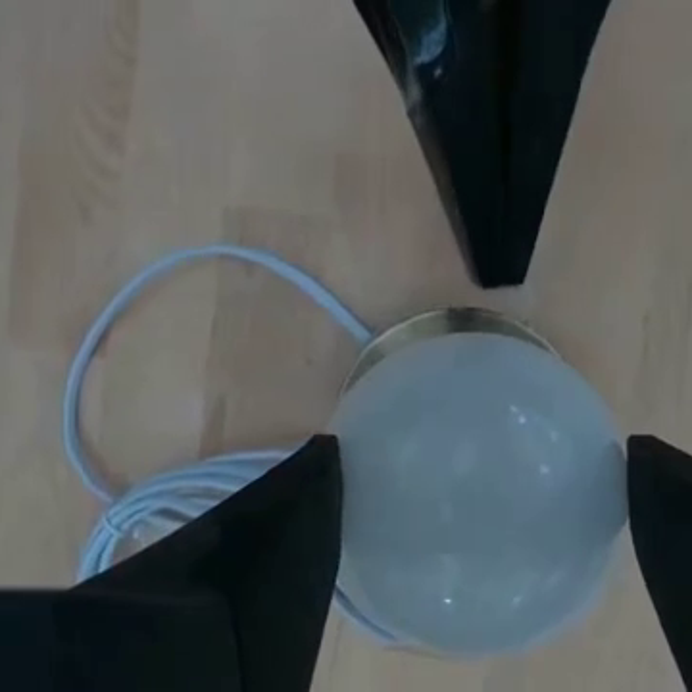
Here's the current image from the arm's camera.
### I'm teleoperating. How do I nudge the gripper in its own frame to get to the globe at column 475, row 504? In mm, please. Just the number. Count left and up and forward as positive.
(+3, -2, -11)

